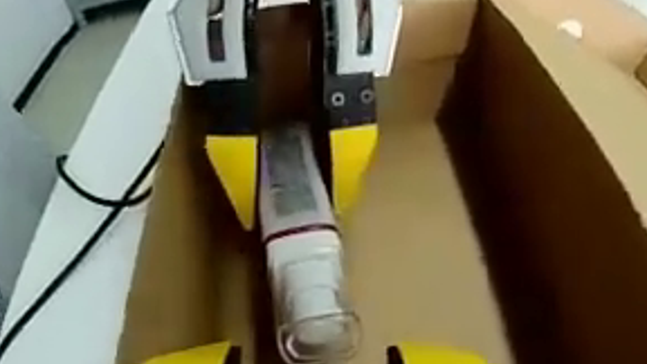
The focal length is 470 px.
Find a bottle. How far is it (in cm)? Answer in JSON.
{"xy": [320, 329], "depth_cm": 14.2}
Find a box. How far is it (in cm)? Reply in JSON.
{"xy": [573, 216], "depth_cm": 15.8}
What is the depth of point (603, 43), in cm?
26.3
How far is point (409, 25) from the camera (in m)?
0.247
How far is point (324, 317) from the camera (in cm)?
14.3
